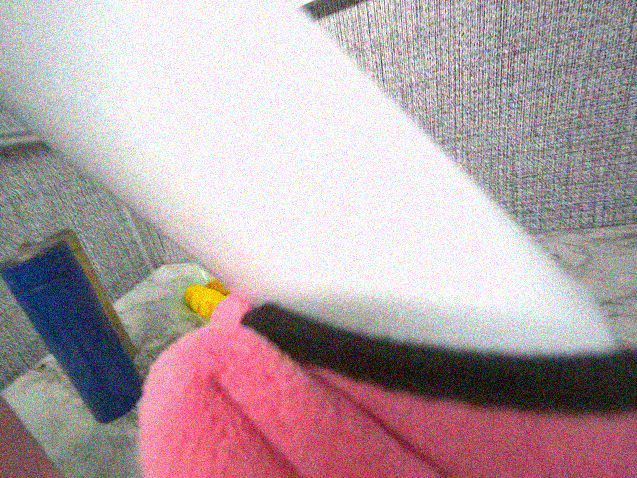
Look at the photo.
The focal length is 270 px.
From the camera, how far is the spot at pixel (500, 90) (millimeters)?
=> In this image, the depth of the spot at pixel (500, 90) is roughly 473 millimeters.
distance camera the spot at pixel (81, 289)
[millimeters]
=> The camera sees the spot at pixel (81, 289) at a depth of 282 millimeters.
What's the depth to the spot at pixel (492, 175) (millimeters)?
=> The depth of the spot at pixel (492, 175) is 522 millimeters.
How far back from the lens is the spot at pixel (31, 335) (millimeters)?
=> The spot at pixel (31, 335) lies at roughly 484 millimeters from the camera.
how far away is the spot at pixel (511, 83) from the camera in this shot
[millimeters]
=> The distance between the lens and the spot at pixel (511, 83) is 466 millimeters.
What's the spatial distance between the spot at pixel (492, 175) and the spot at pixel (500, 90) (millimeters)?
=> From the spot at pixel (492, 175) to the spot at pixel (500, 90) it is 132 millimeters.
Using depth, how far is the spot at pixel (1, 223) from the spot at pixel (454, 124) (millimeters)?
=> Going straight from the spot at pixel (1, 223) to the spot at pixel (454, 124) covers 871 millimeters.
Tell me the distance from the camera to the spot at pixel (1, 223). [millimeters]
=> In this image, the depth of the spot at pixel (1, 223) is roughly 450 millimeters.
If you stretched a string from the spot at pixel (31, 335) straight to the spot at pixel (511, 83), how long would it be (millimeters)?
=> A straight line from the spot at pixel (31, 335) to the spot at pixel (511, 83) would be 985 millimeters long.
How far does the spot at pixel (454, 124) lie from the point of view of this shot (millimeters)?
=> The z-distance from the camera to the spot at pixel (454, 124) is 507 millimeters.
